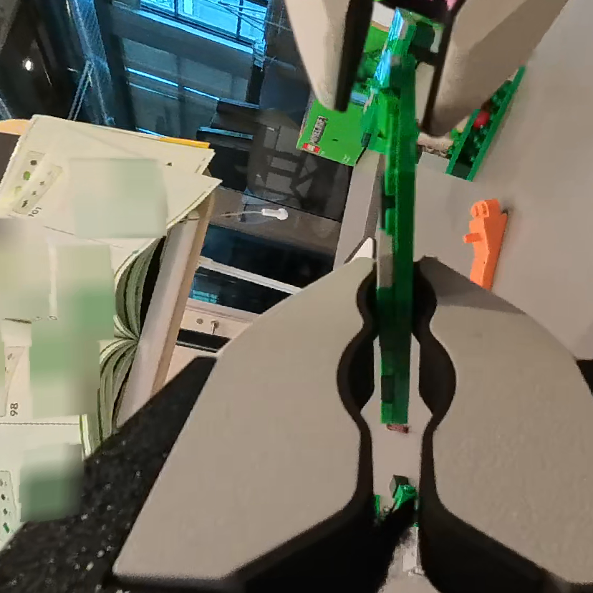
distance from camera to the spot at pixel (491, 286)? 10.0 inches
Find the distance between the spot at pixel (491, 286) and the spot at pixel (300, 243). 155.6 inches
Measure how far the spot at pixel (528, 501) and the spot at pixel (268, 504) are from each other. 1.3 inches
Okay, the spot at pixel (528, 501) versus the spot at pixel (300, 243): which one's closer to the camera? The spot at pixel (528, 501)
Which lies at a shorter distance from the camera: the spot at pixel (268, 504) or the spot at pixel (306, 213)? The spot at pixel (268, 504)
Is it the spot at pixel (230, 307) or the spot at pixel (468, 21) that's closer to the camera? The spot at pixel (468, 21)
